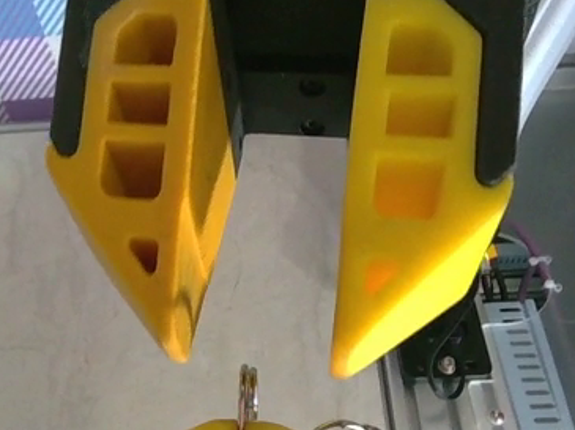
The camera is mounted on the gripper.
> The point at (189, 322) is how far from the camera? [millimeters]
104mm
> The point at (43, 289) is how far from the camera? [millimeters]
569mm
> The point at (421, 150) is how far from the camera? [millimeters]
99mm
